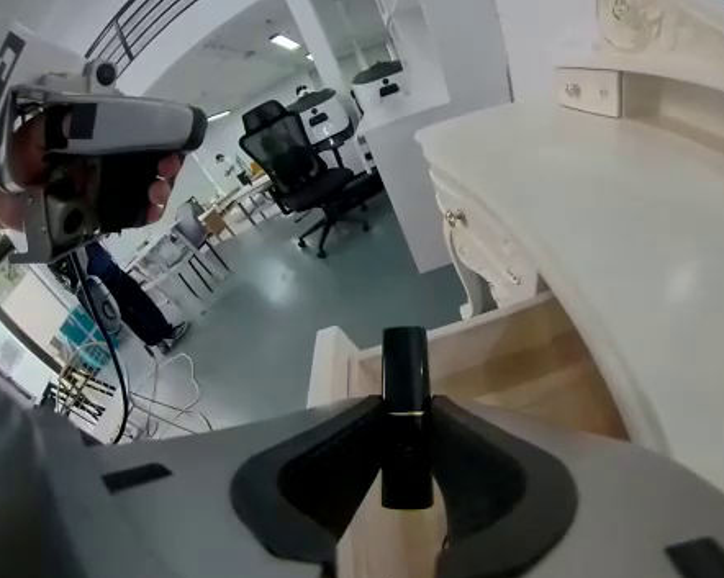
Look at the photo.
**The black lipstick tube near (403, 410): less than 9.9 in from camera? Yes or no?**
Yes.

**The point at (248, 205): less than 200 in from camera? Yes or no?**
Yes.

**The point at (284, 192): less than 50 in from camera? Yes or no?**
No.

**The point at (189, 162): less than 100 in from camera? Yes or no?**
No.

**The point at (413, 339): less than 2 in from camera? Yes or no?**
No.

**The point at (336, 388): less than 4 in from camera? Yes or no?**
No.

